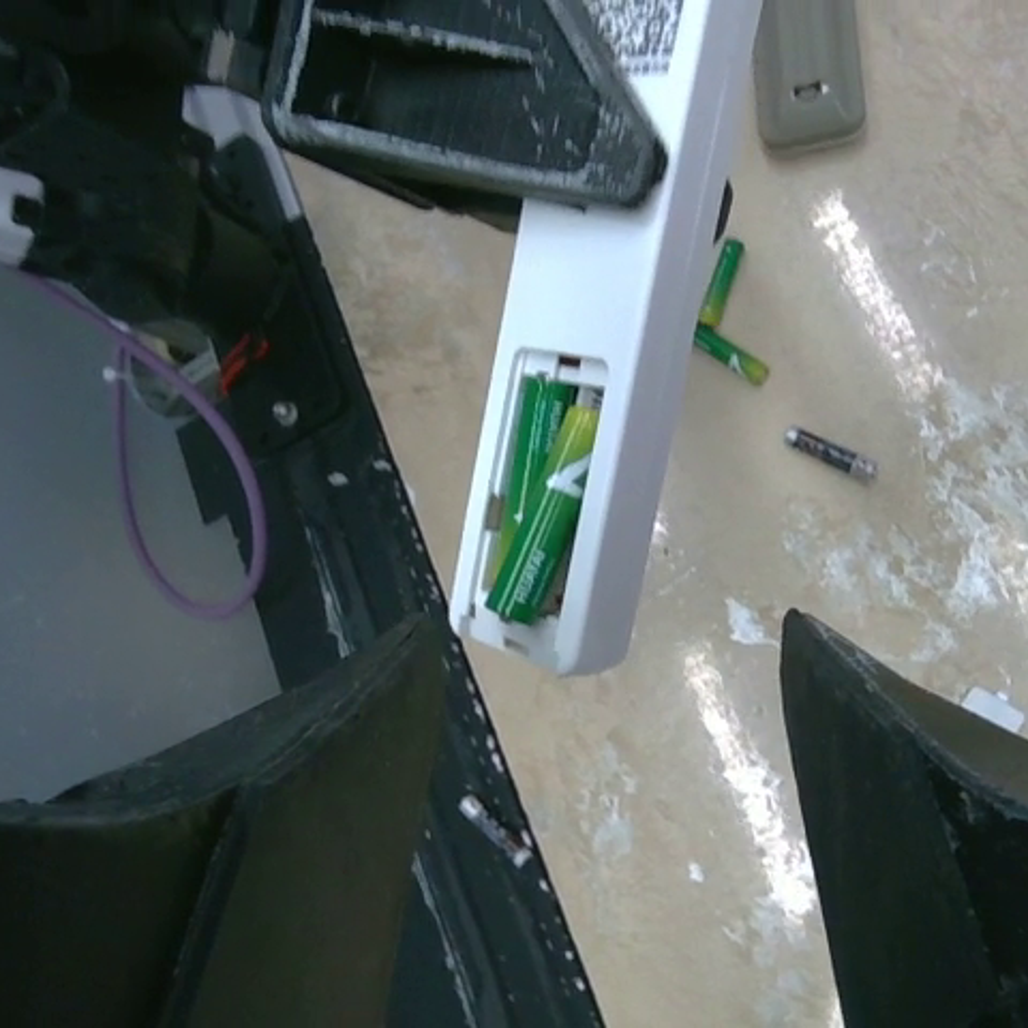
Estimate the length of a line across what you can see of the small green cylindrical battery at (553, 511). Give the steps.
Physical span ≈ 4.5 cm
Opposite edges: (508, 619), (599, 401)
Span in pixels = sqrt((599 - 508)^2 + (619 - 401)^2) = 236 px
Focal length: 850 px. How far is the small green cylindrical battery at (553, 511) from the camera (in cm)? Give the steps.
Distance from the camera = focal length * physical span / span in pixels = 850 * 4.5 / 236 = 16.2 cm
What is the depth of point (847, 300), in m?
0.39
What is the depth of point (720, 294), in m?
0.41
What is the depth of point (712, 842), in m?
0.39
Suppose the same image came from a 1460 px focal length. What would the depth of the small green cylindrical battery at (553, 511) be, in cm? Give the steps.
Distance from the camera = focal length * physical span / span in pixels = 1460 * 4.5 / 236 = 27.8 cm
